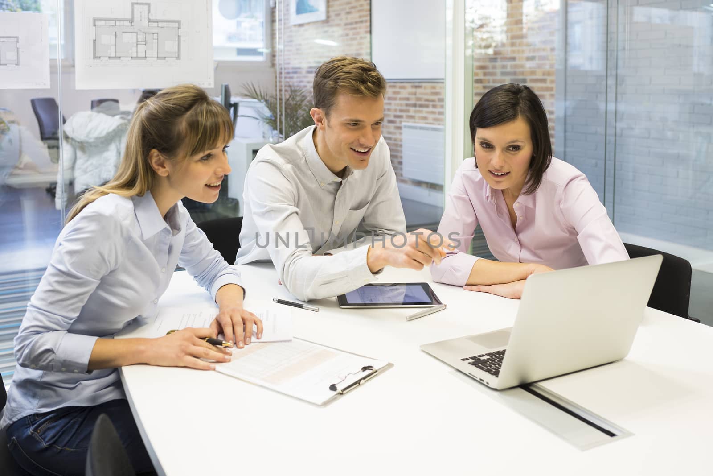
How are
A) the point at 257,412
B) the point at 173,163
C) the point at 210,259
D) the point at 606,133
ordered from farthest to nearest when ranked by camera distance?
the point at 606,133, the point at 210,259, the point at 173,163, the point at 257,412

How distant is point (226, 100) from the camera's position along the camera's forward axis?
360cm

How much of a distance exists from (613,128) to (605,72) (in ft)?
0.96

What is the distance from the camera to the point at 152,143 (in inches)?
61.0

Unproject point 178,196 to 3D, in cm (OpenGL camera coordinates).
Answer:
(-46, 11, -163)

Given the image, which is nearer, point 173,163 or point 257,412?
point 257,412

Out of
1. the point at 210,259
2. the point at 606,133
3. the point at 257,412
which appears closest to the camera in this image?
the point at 257,412

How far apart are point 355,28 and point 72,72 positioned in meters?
1.76

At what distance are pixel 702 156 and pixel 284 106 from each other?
7.35 feet

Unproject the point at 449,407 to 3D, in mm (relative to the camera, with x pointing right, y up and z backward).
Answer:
(175, -317, -1184)

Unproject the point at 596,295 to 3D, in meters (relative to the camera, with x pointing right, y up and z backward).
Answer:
(0.47, -0.11, -1.22)

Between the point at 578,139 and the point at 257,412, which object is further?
the point at 578,139

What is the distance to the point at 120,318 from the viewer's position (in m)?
1.53

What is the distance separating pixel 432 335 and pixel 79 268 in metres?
0.83

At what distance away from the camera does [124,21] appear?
3.25 m

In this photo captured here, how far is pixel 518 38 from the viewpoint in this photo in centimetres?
397

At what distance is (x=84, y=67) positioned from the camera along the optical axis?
319cm

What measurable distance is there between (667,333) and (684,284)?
364 mm

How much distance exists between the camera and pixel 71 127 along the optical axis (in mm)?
3195

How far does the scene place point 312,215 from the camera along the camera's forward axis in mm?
2260

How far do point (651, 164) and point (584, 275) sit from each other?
2244 millimetres

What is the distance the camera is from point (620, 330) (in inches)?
52.4

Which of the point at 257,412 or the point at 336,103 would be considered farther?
the point at 336,103
